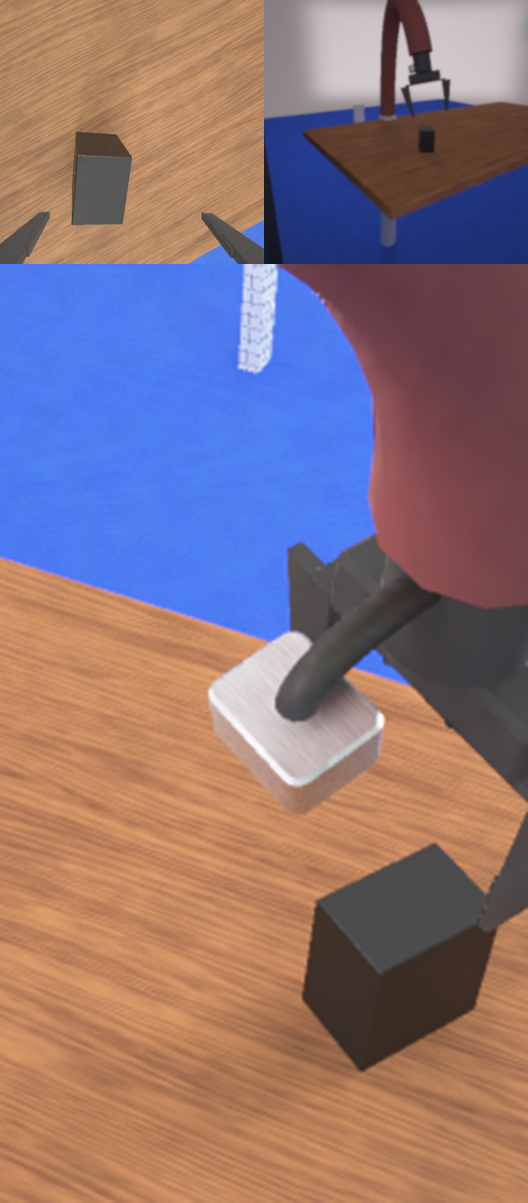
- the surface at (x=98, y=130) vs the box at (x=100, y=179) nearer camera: the box at (x=100, y=179)
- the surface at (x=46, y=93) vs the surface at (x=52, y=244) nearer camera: the surface at (x=46, y=93)
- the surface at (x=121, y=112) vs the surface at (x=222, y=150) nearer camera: the surface at (x=121, y=112)
